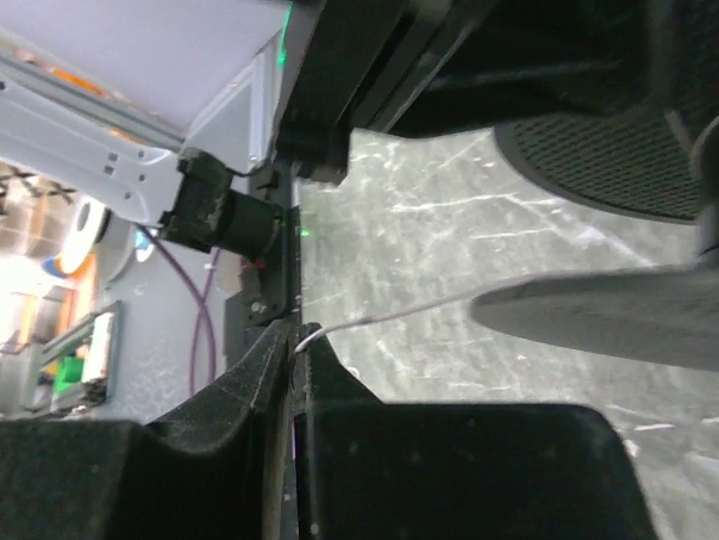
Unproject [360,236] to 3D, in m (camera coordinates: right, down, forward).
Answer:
(-0.001, -0.030, 0.465)

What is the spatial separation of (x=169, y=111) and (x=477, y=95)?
77.1 cm

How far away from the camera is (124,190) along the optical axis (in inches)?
15.96

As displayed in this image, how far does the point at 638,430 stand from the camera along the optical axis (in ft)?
0.92

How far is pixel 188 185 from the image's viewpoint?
0.45m

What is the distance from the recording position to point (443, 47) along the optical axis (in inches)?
3.32

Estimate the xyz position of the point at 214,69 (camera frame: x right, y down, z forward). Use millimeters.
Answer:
(-207, -285, 719)

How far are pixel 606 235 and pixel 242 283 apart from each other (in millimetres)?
372

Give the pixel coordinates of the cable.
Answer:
(366, 321)

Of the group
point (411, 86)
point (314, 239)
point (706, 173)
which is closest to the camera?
point (411, 86)

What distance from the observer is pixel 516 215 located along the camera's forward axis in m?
0.36

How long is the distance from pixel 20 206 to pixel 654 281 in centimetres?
297.4

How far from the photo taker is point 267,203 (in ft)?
1.79

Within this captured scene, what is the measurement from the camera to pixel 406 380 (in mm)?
388

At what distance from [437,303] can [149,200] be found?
250mm

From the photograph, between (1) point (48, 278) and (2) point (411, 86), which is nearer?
(2) point (411, 86)

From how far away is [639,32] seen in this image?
10.8 cm

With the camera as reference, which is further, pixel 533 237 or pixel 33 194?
pixel 33 194
